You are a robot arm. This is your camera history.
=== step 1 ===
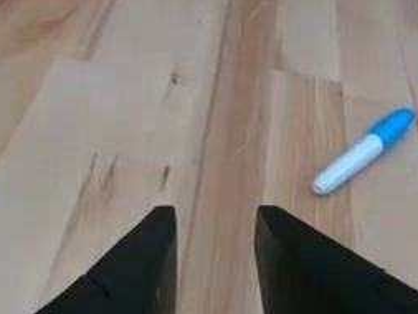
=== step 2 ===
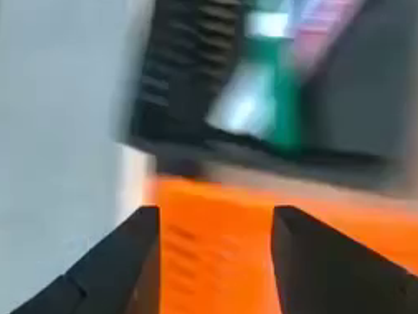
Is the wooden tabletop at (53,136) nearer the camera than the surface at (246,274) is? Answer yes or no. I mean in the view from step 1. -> No
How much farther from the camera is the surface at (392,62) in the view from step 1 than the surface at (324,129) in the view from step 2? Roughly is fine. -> 14 centimeters
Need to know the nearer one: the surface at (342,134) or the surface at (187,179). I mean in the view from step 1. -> The surface at (187,179)
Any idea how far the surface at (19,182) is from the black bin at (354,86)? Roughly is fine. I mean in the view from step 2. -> 153 centimeters
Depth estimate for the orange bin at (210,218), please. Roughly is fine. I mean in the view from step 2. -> 21 centimeters
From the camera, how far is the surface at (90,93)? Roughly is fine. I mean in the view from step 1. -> 30 centimeters
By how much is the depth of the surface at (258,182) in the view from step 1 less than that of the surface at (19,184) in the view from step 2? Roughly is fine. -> 133 centimeters
